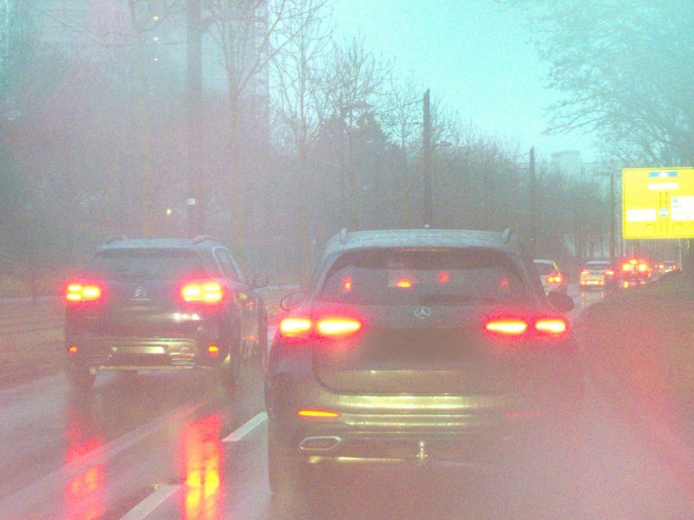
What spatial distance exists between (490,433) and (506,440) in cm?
9

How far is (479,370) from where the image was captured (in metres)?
10.8

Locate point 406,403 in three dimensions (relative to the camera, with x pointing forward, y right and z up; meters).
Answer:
(10.87, 0.32, -0.77)

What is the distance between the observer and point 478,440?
35.5 feet

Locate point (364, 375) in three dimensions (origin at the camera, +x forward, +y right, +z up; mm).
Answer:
(10865, 93, -621)

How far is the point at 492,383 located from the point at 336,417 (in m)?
0.86

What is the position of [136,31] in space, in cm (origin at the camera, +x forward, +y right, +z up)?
(3544, -369, 398)

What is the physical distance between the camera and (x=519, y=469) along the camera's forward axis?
10800 millimetres

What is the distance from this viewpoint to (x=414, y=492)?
10788 millimetres

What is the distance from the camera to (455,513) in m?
10.8

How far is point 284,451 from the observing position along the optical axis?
1087cm

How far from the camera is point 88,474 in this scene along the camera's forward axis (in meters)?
20.6

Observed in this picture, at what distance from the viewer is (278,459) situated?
35.7 ft

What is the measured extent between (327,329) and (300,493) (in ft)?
2.92

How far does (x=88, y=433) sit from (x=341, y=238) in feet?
34.1

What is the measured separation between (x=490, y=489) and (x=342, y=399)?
94 cm

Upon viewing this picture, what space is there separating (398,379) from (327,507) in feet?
2.58

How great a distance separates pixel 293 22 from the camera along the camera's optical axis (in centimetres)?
4554
